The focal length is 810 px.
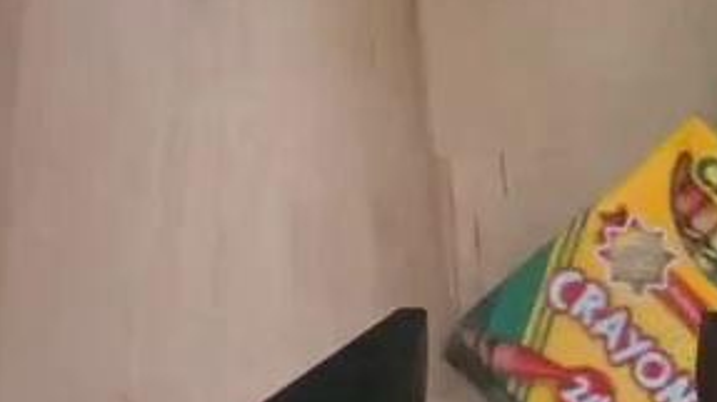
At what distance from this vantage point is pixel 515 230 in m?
0.242

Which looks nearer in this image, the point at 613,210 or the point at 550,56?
the point at 613,210

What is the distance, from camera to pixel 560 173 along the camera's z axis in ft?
0.814

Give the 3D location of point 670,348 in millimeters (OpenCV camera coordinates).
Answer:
(81, 38, 200)

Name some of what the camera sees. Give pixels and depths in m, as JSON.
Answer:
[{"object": "crayon box", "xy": [658, 328], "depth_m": 0.202}]

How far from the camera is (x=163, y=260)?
24.5 cm

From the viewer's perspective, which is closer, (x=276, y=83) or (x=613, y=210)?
(x=613, y=210)

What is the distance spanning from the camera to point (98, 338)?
0.238m

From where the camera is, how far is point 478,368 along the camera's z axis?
209mm

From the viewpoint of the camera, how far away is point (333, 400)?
78 millimetres

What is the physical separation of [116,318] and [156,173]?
4.4 centimetres

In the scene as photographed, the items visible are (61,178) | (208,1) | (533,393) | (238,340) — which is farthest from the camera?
(208,1)

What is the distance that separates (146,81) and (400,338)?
0.632 ft

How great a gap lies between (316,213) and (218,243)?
29mm

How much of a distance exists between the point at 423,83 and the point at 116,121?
0.094 meters

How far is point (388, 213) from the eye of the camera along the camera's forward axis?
0.809 ft

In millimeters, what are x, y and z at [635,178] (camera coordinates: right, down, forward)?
(78, -6, 218)

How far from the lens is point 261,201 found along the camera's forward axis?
25.0cm
